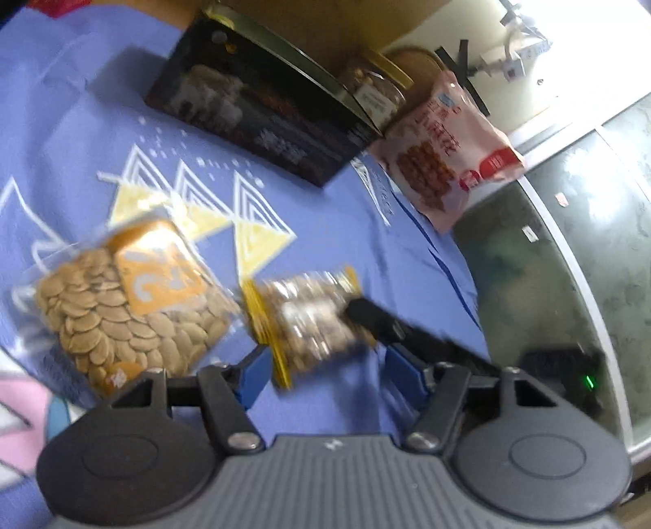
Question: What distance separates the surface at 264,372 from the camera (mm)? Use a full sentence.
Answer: From the viewpoint of this photo, the surface at 264,372 is 117mm away.

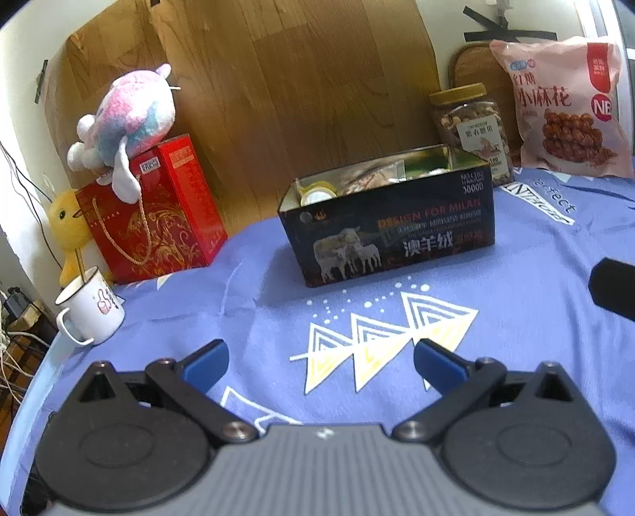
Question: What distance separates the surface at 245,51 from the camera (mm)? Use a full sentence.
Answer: From the viewpoint of this photo, the surface at 245,51 is 342mm away.

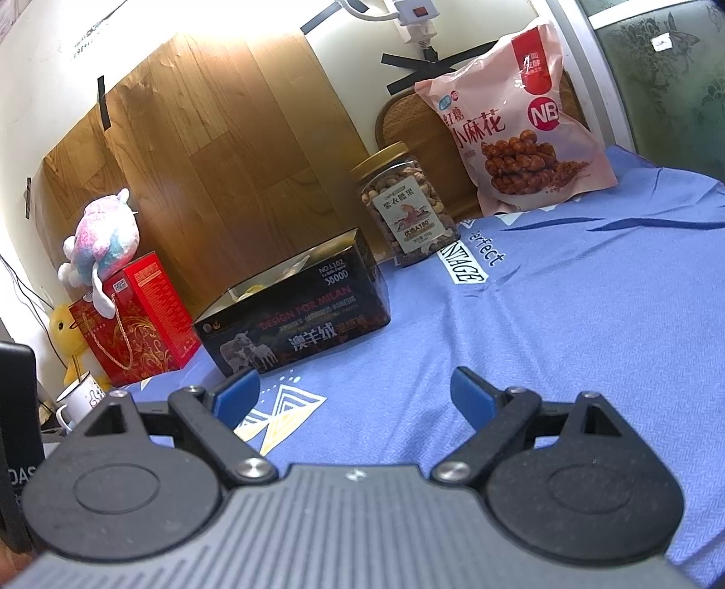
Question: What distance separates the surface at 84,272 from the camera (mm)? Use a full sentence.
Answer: From the viewpoint of this photo, the surface at 84,272 is 416mm away.

